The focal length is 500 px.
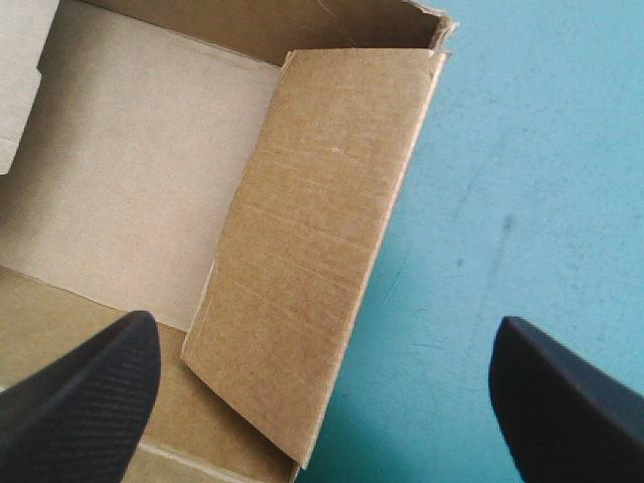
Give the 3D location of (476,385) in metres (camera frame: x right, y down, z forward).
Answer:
(0.093, 0.101, 0.301)

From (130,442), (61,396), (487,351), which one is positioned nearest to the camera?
(61,396)

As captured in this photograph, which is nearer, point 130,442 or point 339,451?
point 130,442

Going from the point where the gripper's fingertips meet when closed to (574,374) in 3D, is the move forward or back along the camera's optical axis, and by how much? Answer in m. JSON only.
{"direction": "back", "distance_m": 0.031}

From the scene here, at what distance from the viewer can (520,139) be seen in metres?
0.31

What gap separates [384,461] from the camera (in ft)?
0.99

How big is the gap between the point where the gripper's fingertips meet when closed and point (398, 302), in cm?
19.0

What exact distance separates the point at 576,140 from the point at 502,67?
0.207 ft

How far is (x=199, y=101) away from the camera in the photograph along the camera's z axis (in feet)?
1.01

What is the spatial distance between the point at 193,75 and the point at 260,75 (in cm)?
4.1

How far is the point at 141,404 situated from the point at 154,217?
208mm

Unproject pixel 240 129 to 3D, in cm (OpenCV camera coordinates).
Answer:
(-4.9, -5.5, 30.5)

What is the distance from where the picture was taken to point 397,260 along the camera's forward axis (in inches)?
12.08

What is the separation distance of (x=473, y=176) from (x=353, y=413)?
162 millimetres

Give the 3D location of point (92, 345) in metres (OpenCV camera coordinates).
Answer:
(-0.045, 0.025, 0.099)

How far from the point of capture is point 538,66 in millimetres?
310

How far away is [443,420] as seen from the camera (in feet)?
0.99

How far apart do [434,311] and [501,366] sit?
19.2cm

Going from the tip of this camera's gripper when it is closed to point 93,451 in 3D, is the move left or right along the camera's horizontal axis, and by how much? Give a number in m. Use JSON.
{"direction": "left", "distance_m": 0.043}

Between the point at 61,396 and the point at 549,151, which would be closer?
the point at 61,396

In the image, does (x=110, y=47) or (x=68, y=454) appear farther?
(x=110, y=47)

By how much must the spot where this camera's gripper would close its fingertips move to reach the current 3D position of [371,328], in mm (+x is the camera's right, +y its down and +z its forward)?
(30, 36, 183)

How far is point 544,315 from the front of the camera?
0.30m

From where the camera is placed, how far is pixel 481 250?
305 mm

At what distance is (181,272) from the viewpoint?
0.30 metres

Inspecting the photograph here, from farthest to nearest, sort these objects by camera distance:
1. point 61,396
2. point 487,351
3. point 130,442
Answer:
1. point 487,351
2. point 130,442
3. point 61,396

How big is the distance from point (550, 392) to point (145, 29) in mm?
302
